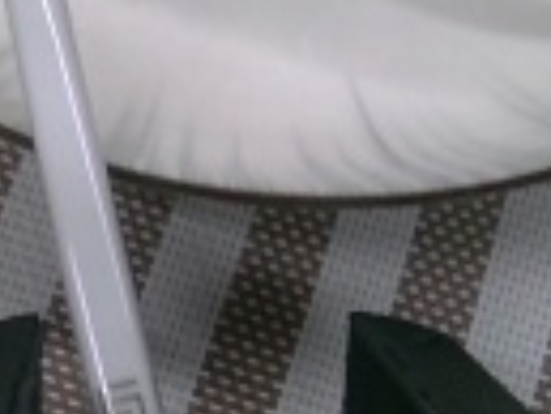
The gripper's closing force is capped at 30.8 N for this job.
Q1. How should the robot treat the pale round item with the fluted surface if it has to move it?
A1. Gently, keeping it level

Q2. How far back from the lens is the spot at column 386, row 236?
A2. 140mm

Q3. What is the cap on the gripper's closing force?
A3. 30.8 N

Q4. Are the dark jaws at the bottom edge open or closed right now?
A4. Open

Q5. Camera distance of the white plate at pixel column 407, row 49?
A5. 140mm

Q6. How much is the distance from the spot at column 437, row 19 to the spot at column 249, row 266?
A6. 45mm

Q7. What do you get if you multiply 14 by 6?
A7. 84

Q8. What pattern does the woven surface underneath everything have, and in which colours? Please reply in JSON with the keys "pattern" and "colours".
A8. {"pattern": "stripes", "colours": ["brown", "light grey"]}

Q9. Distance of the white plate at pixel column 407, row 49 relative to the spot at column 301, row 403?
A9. 52mm

